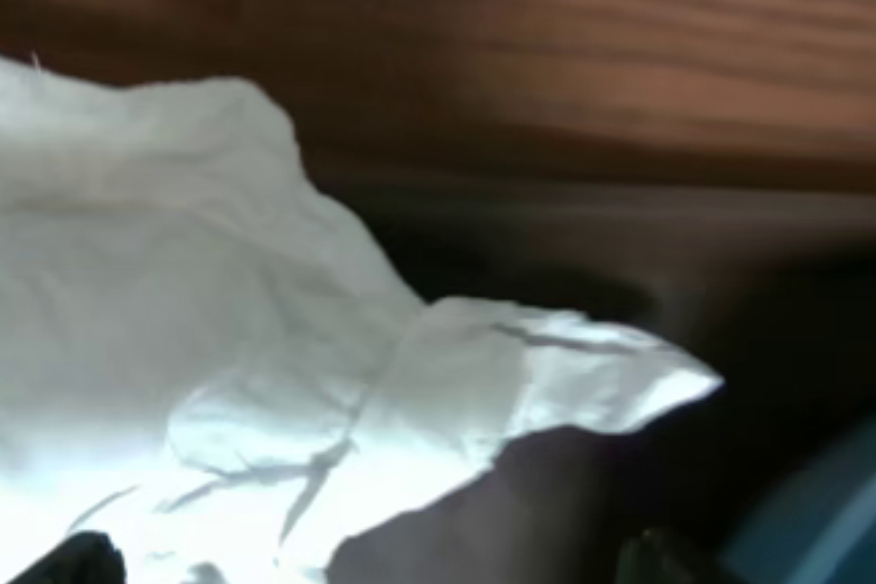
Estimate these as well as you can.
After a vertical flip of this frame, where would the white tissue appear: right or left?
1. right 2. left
2.
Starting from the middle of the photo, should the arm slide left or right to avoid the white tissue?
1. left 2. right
2.
